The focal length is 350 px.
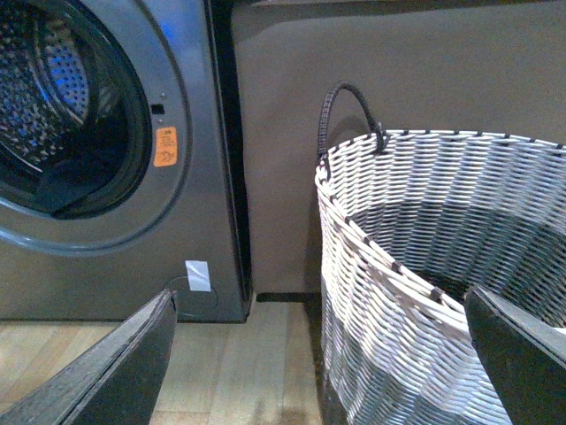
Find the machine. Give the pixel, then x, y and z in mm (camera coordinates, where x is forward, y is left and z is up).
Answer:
[190,106], at (469, 124, 147)

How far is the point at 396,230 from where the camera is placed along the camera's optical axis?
0.565m

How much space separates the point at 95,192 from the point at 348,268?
46.4 cm

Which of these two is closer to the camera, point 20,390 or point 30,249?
point 30,249

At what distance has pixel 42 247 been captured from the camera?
0.624 metres

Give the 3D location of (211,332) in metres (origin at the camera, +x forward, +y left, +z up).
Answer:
(0.681, 0.139, -0.224)

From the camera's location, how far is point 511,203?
50.7cm

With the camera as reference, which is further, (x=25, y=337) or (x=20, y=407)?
(x=25, y=337)

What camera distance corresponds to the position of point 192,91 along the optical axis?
0.455 meters

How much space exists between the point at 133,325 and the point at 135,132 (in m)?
0.487

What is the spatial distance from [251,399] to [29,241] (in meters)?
0.485

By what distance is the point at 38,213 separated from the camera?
592mm

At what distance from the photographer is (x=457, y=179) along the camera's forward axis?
19.87 inches

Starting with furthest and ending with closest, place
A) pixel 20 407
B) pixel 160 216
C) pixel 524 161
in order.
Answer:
pixel 160 216, pixel 524 161, pixel 20 407

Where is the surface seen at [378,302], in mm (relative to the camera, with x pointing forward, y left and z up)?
(283, -77, -69)

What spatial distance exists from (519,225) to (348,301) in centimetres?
35.7

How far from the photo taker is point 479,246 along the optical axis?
0.554 metres

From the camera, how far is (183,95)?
46.6 cm
